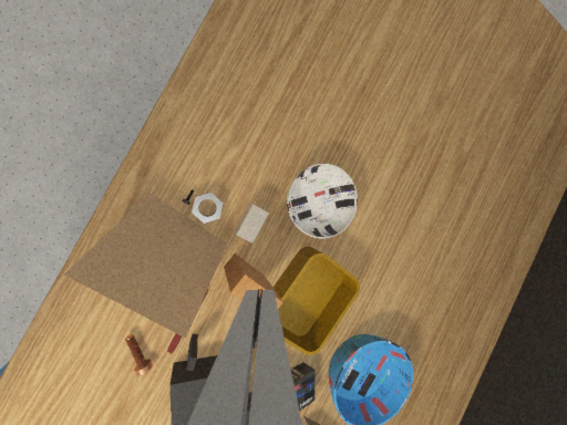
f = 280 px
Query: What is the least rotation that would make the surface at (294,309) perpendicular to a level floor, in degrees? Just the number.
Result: 90
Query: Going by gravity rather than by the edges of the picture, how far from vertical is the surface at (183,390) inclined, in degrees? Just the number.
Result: 90
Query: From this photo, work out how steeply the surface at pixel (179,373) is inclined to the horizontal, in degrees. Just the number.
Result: 90
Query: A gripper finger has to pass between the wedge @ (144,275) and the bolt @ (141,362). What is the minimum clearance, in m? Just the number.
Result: 0.08
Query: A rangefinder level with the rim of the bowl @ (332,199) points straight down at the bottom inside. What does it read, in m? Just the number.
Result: 0.03
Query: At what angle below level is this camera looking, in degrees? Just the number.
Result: 73
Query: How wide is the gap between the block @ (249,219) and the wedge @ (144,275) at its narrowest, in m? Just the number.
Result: 0.02
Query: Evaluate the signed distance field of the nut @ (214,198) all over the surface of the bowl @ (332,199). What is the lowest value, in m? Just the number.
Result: 0.09
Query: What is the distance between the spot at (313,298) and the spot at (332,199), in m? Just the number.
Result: 0.17
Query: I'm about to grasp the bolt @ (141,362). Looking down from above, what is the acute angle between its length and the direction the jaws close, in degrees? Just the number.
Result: 71
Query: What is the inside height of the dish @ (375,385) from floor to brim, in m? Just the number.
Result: 0.05
